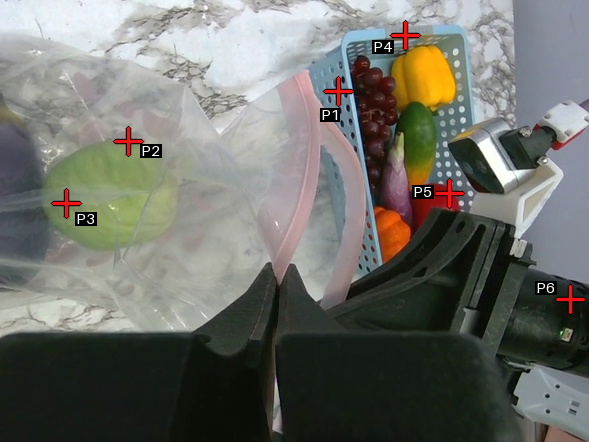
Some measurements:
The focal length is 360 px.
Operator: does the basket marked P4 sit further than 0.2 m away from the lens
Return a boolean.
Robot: True
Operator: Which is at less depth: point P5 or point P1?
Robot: Point P1.
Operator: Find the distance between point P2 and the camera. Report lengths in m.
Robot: Approx. 0.342 m.
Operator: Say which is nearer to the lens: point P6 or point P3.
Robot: Point P6.
